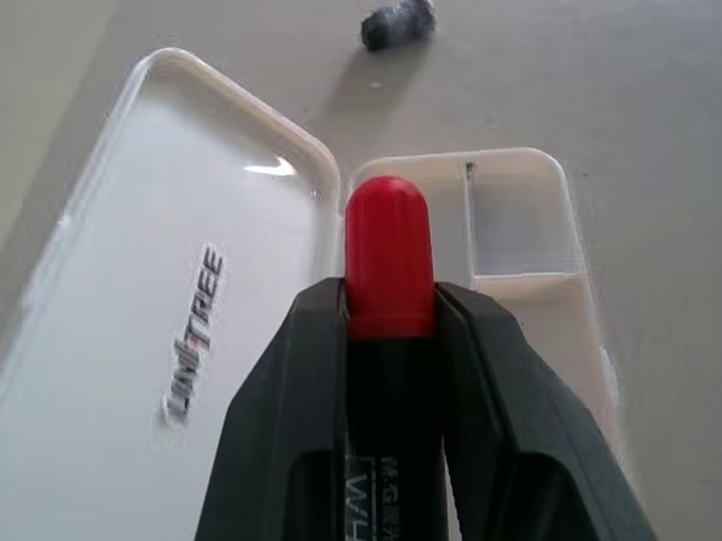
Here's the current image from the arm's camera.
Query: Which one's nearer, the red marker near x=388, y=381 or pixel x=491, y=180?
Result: The red marker near x=388, y=381 is in front.
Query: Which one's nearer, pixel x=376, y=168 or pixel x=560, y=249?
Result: Pixel x=560, y=249 is in front.
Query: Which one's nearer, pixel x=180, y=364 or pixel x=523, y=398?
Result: Pixel x=523, y=398 is in front.
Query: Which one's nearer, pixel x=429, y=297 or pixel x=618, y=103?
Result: Pixel x=429, y=297 is in front.
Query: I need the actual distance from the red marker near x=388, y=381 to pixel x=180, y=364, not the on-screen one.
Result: approx 11.0 centimetres
